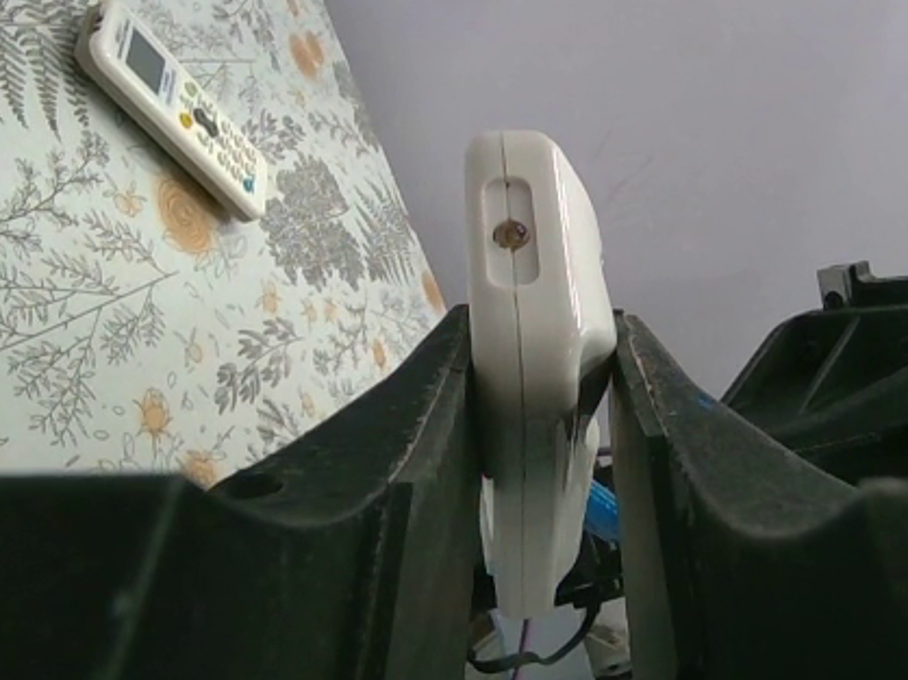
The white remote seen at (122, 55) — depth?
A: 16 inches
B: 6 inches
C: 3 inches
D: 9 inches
A
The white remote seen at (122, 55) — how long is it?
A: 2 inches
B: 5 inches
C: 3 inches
B
